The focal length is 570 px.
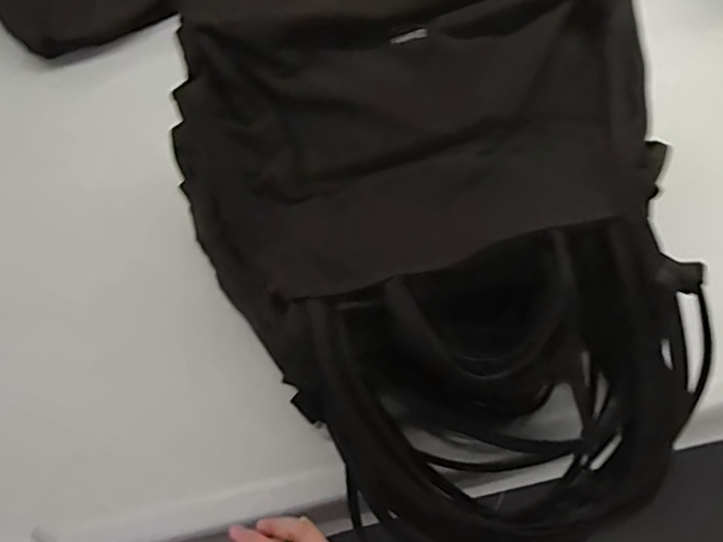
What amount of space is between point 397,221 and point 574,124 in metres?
0.19

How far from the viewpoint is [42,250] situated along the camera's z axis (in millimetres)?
1105

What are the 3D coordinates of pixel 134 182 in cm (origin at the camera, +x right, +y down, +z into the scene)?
(-44.3, -17.4, 111.6)

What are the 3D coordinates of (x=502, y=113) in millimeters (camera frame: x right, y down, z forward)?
(130, -146, 530)

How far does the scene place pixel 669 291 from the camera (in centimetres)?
47.6

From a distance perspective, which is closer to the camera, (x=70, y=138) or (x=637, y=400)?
(x=637, y=400)

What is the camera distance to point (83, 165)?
1.07 m

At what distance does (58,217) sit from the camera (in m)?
1.09

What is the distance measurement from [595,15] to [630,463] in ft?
1.28

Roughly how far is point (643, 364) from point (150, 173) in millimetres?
942

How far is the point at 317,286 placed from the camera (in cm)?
47.2

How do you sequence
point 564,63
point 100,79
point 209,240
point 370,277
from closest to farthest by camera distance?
1. point 370,277
2. point 564,63
3. point 209,240
4. point 100,79

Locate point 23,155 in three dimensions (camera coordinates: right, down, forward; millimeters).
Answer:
(-602, -205, 1018)

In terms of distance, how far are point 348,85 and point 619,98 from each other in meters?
0.24

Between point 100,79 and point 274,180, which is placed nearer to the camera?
point 274,180

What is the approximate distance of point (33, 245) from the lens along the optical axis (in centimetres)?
109.0

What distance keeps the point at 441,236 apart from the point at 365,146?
105 mm

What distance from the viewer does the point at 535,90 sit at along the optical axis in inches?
20.67

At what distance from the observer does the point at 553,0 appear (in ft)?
1.66

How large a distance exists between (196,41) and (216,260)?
0.23 m

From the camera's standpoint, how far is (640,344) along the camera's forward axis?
19.50 inches

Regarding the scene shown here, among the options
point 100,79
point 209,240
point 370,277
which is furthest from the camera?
point 100,79

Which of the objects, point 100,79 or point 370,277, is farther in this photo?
point 100,79
